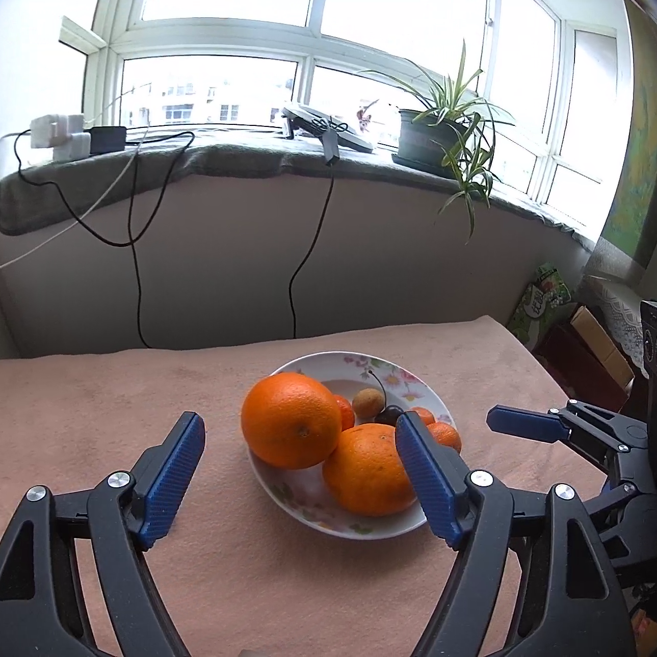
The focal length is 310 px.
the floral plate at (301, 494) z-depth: 20.0 centimetres
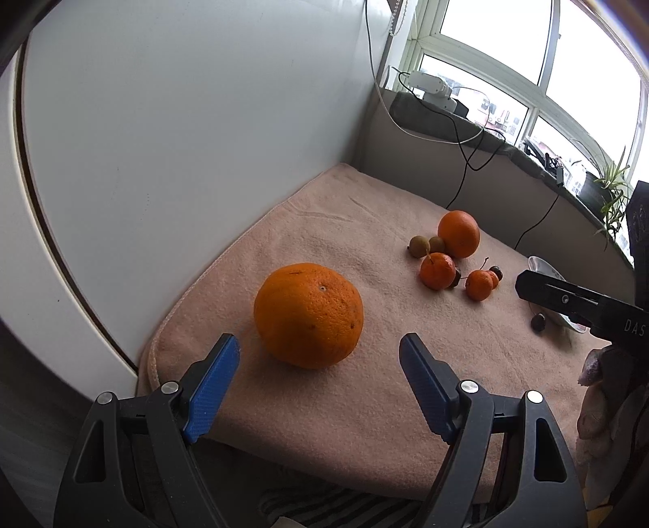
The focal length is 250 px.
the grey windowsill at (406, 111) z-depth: 46.8 centimetres
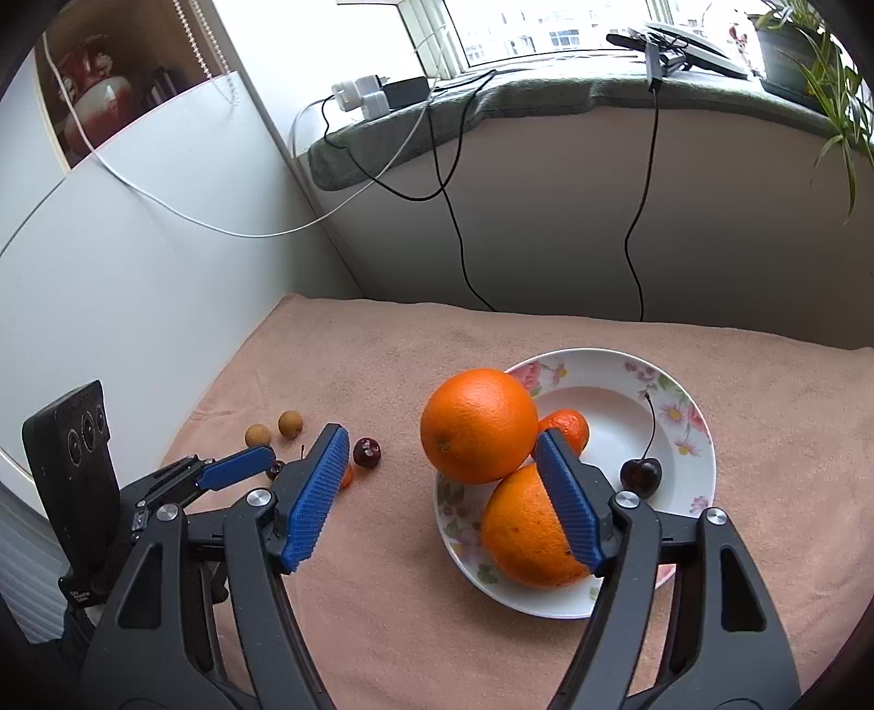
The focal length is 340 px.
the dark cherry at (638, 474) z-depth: 16.3 centimetres
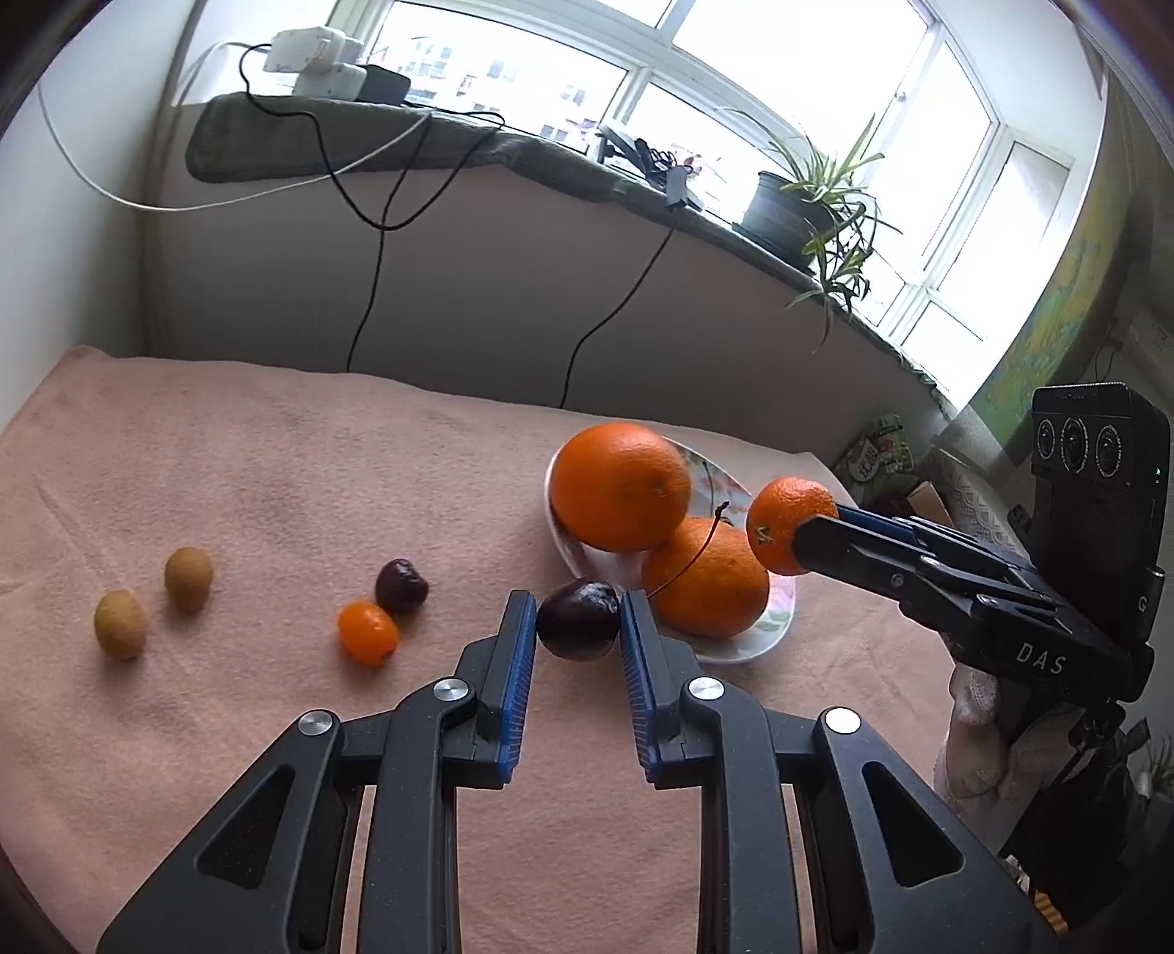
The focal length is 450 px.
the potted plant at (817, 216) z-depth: 44.0 centimetres
